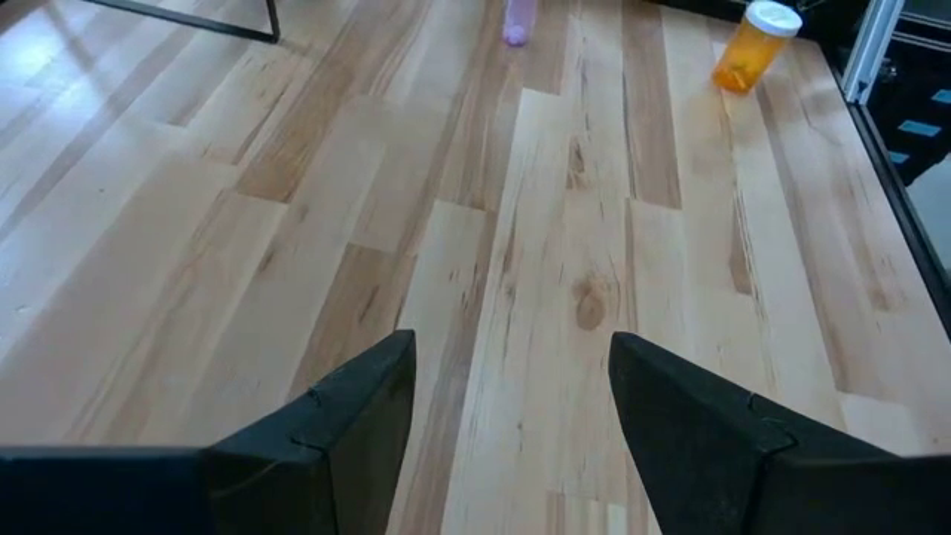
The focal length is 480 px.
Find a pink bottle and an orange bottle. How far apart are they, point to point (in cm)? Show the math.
Pink bottle: pixel (513, 34), depth ≈ 44.0 cm
Orange bottle: pixel (770, 24), depth ≈ 40.5 cm
Gap in the image plane ≈ 21.6 cm
Depth gap = 44.0 - 40.5 = 3.5 cm
Distance = √(gap in the image plane² + depth gap²) = √(21.6² + 3.5²) = 21.9 cm
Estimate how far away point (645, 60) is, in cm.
46.4
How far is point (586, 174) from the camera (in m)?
0.36
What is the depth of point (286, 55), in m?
0.39
